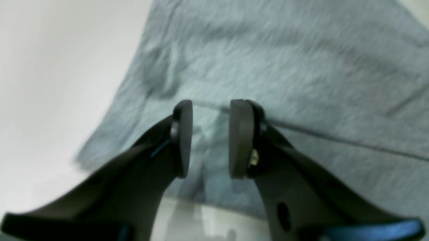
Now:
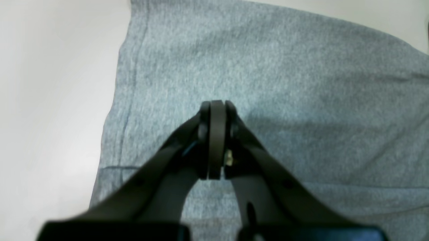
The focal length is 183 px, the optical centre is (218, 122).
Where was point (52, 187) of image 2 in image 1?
out of view
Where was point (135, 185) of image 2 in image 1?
on the gripper
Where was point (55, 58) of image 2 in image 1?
out of view
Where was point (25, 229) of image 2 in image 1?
out of view
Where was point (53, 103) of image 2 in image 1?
out of view
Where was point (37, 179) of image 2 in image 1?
out of view
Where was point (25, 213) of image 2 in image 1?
out of view
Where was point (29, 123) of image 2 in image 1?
out of view
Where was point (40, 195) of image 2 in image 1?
out of view
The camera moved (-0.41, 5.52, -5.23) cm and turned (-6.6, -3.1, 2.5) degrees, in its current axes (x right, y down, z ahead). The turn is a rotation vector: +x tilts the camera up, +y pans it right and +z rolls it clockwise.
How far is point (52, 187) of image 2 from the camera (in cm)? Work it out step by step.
Match in image 1: out of view, so can't triangulate
Depth ≈ 18.0 cm
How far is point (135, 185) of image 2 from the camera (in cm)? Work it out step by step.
Match in image 1: it moves with the camera, so can't triangulate
Depth ≈ 6.1 cm
